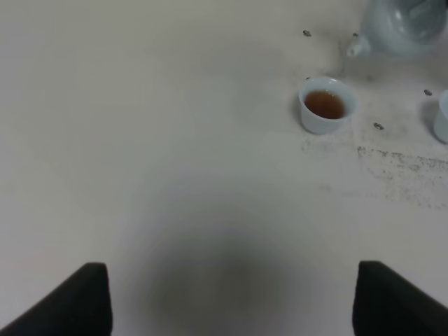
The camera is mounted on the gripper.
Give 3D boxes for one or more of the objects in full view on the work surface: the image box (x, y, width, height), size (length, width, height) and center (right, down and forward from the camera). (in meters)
1. small white cup: [299, 77, 59, 57], [0.062, 0.057, 0.032], [0.107, -0.063, 0.457] m

